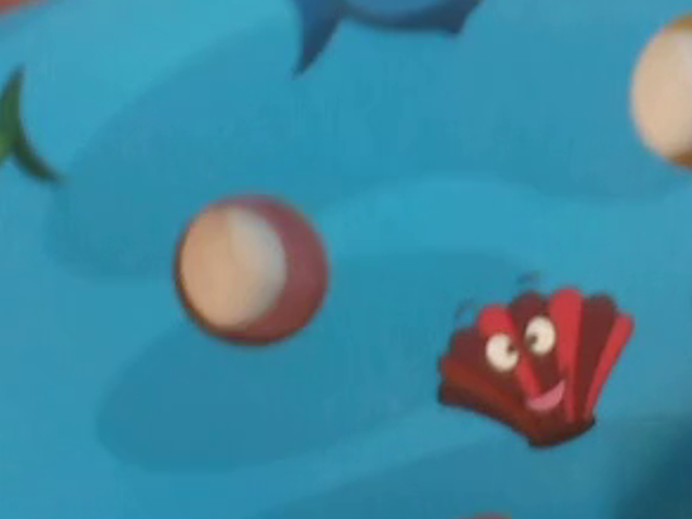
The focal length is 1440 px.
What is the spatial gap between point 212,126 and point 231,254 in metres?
0.010

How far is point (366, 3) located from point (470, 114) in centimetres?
1.2

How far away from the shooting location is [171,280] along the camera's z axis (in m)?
0.117

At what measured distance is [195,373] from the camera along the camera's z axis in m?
0.118

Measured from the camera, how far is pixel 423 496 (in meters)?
0.119

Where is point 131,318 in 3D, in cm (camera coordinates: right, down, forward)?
(-1.7, 0.5, 11.8)

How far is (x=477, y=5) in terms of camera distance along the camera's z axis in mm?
114

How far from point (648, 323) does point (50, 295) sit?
0.049 m

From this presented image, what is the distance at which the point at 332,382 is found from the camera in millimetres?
118

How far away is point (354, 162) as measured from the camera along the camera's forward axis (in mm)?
116

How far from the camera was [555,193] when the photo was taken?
115 mm

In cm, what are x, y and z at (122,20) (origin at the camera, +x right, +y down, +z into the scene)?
(-1.7, -1.9, 11.5)

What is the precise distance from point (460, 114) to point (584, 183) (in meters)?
0.011

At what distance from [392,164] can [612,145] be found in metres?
0.017

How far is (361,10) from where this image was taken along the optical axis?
114 millimetres

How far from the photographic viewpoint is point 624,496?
11.8 centimetres

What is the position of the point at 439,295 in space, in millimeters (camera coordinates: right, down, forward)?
(8, 3, 117)

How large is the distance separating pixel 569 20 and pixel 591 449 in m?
0.035
